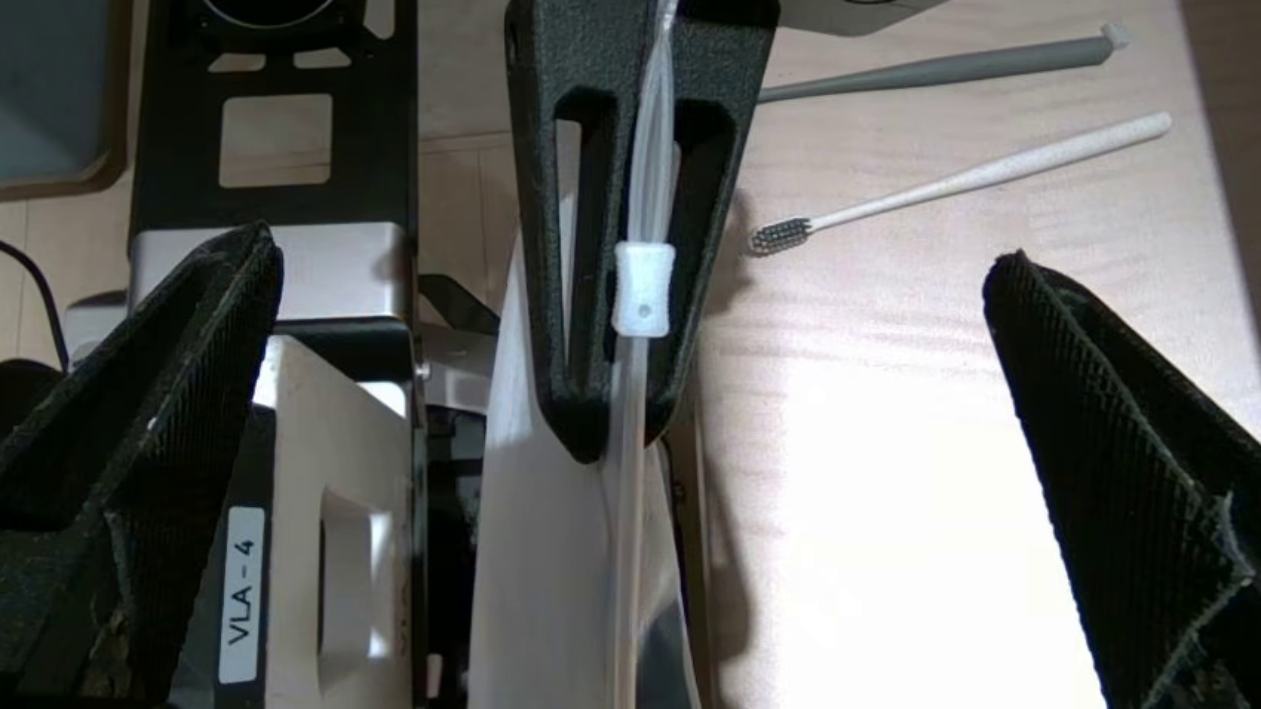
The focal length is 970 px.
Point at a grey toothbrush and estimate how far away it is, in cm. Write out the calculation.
Position in the image: (1116, 137)
Edges: (750, 245), (1171, 119)
Apparent size = √((1171 - 750)² + (245 - 119)²) = 439 px
True size ≈ 18.6 cm
Depth = focal length × true size / apparent size = 970 × 18.6 / 439 = 41.1 cm
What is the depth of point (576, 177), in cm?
14.9
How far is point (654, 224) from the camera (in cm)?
13.5
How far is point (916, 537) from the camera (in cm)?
36.3
